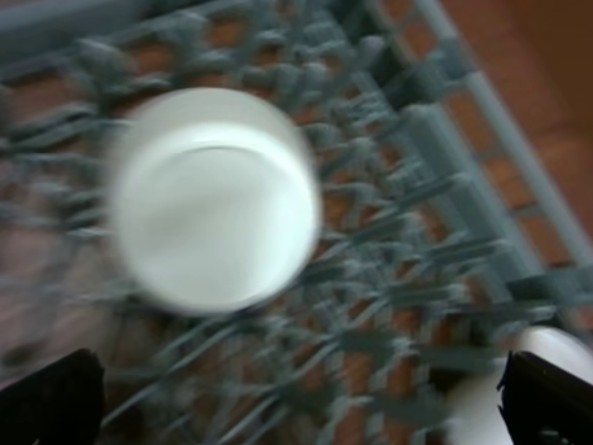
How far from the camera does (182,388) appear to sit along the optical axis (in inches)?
9.69

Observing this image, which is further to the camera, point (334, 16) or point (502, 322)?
point (334, 16)

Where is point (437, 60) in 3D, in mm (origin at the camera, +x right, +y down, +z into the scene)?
(99, -113, 290)

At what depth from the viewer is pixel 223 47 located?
0.955 feet

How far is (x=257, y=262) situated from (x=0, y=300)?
13.9cm

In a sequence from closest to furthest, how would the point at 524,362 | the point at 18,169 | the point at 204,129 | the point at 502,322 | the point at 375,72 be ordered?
the point at 524,362 → the point at 204,129 → the point at 18,169 → the point at 502,322 → the point at 375,72

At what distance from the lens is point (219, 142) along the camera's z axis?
176 millimetres

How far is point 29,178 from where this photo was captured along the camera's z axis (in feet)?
0.772

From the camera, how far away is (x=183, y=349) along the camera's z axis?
251mm

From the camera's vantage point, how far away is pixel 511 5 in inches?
17.32

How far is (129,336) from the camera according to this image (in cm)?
24.0

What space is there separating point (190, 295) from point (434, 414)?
150 mm

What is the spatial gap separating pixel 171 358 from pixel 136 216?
0.110 m

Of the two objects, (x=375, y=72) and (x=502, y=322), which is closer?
(x=502, y=322)

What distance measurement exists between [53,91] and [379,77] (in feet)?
0.738

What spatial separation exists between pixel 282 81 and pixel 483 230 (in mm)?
183

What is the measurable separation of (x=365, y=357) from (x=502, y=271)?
0.402 feet

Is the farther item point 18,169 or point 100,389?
point 18,169

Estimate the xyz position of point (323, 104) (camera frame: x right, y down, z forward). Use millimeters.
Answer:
(21, -89, 316)

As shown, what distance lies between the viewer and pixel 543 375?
0.080 metres

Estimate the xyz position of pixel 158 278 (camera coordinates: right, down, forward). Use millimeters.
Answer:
(-60, 24, 186)

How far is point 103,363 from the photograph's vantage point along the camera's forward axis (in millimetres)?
233

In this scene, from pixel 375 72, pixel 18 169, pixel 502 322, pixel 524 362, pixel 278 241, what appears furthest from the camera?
pixel 375 72
